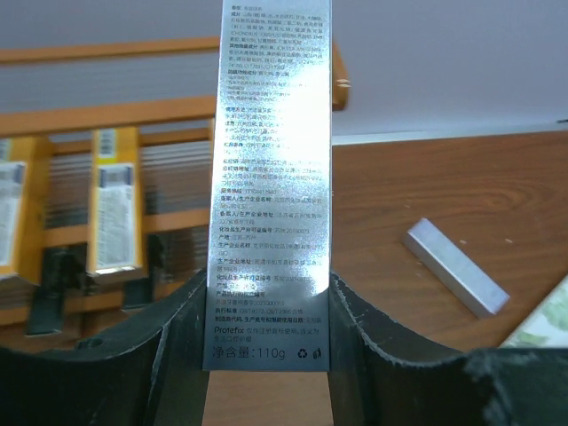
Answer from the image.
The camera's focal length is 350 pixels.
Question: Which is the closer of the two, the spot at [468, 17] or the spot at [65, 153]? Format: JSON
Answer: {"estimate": "spot at [65, 153]"}

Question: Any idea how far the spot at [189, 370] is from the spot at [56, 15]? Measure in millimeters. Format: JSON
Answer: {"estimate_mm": 504}

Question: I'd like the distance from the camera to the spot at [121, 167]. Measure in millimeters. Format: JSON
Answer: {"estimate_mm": 378}

